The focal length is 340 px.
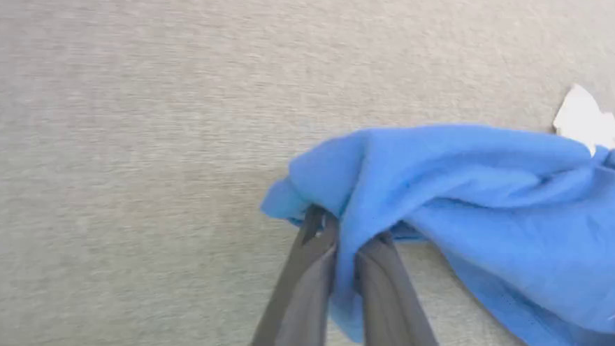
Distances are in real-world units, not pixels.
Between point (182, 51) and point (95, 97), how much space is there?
49 millimetres

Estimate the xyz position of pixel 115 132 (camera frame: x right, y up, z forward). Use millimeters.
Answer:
(-92, 20, 169)

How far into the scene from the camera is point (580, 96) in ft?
0.891

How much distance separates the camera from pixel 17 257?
5.79 inches

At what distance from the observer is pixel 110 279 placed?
15.3 cm

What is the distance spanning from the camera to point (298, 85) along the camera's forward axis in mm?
201

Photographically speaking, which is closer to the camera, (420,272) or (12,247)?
(12,247)

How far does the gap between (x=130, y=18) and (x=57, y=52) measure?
4.0 centimetres

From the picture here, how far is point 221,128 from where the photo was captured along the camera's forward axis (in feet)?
0.598

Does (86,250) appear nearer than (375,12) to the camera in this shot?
Yes

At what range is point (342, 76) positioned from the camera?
0.692 feet

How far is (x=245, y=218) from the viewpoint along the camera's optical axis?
17.4cm

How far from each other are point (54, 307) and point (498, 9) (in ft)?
1.183

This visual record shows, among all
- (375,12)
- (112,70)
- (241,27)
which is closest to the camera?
(112,70)

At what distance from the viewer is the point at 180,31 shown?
19.2 cm

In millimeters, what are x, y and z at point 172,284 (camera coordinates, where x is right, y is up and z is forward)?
(-61, -51, 159)

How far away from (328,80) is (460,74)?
10.6 centimetres

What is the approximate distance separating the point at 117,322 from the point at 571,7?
44.9 centimetres

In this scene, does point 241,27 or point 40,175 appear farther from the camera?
point 241,27

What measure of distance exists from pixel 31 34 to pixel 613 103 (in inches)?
17.01

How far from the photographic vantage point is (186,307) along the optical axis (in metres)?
0.158

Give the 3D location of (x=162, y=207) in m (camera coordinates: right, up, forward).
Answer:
(-0.068, -0.016, 0.165)

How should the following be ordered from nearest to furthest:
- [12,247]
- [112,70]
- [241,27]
1. [12,247]
2. [112,70]
3. [241,27]
